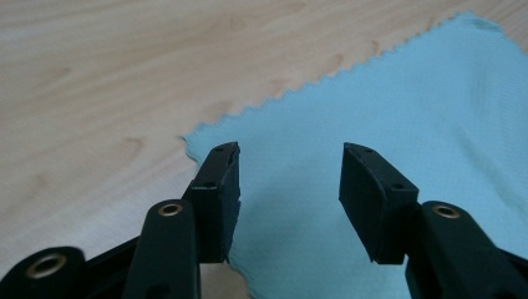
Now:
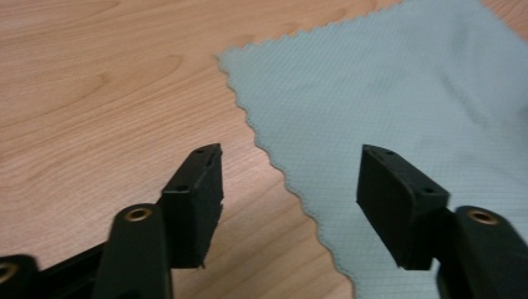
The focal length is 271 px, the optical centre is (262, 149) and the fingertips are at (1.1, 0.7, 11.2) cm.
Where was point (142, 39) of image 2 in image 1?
[94, 118]
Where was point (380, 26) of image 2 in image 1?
[384, 76]
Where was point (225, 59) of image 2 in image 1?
[195, 139]
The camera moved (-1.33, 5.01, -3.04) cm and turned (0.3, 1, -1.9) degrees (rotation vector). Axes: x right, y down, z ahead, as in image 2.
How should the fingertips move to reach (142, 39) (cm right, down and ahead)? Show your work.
Match in image 1: (94, 118)
Lens distortion: small
With the camera's turn undone = (94, 118) rotated by (-0.3, -1, 1.9) degrees = (89, 113)
Shift in y = 113 - 39 = 74 px
Pixels from centre = 113 - 149 = -36 px
Depth = (focal length * move down - pixels from centre * move ahead) / shift = (271 * 5.01 - (-36) * (-3.04)) / 74 = (1357.71 - 109.44) / 74 = 1248.27 / 74 = 16.9 cm
Right of the camera = (x - centre x) * depth / focal length = (142 - 262) * 16.9 / 271 = -7.5 cm
Down from the camera = (y - centre y) * depth / focal length = (39 - 149) * 16.9 / 271 = -6.9 cm
From the fingertips = (right, down, depth) - fingertips = (-7.5, -6.9, 16.9) - (1.1, 0.7, 11.2) = (-8.6, -7.6, 5.7) cm
If I closed now, would that point be between the fingertips? no
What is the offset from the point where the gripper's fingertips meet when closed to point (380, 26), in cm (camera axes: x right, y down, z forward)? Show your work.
Match in image 1: (384, 76)
Lens distortion: small
With the camera's turn undone = (384, 76) rotated by (-0.3, -1, 1.9) degrees = (380, 82)
Shift in y = 82 - 26 = 56 px
Pixels from centre = 82 - 149 = -67 px
Depth = (focal length * move down - pixels from centre * move ahead) / shift = (271 * 5.01 - (-67) * (-3.04)) / 56 = (1357.71 - 203.68) / 56 = 1154.03 / 56 = 20.6 cm
Right of the camera = (x - centre x) * depth / focal length = (380 - 262) * 20.6 / 271 = 9.0 cm
Down from the camera = (y - centre y) * depth / focal length = (26 - 149) * 20.6 / 271 = -9.3 cm
From the fingertips = (right, down, depth) - fingertips = (9.0, -9.3, 20.6) - (1.1, 0.7, 11.2) = (7.9, -10.0, 9.4) cm
If I closed now, would that point be between the fingertips? no
